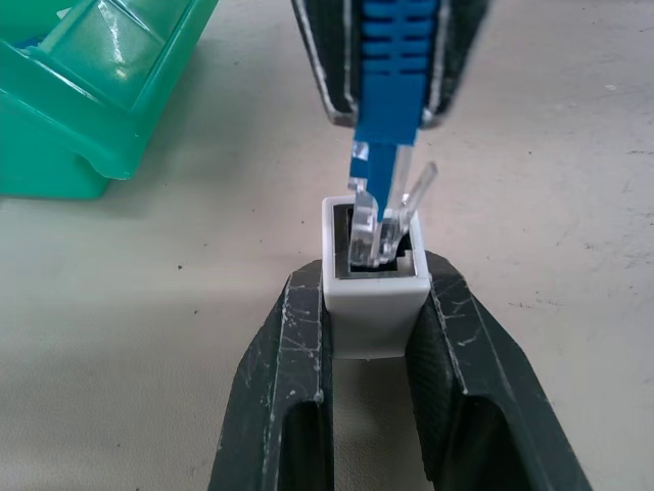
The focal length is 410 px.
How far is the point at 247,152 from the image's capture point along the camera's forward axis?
0.122 metres

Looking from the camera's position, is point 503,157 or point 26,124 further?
point 503,157

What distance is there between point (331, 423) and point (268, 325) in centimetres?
1.9

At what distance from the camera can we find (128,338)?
0.093m

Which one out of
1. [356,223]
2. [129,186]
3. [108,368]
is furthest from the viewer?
[129,186]

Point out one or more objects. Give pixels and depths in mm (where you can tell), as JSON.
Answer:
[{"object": "clear plug", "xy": [374, 233]}, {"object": "white coupler", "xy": [374, 296], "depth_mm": 70}]

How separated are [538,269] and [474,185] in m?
0.029

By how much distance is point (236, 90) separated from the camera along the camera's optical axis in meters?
0.140

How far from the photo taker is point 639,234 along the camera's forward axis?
0.102 m

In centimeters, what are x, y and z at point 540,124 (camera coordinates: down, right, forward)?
(-3.8, 6.7, 12.5)

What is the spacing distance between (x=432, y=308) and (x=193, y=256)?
62mm

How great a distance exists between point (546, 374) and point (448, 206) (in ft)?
0.157

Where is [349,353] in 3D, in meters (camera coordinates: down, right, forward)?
(0.022, 0.005, 0.085)

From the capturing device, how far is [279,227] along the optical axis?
0.352 ft

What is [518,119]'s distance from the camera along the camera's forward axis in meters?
0.126

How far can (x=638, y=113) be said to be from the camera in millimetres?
126

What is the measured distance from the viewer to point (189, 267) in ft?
0.333

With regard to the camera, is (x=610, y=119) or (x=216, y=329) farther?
(x=610, y=119)
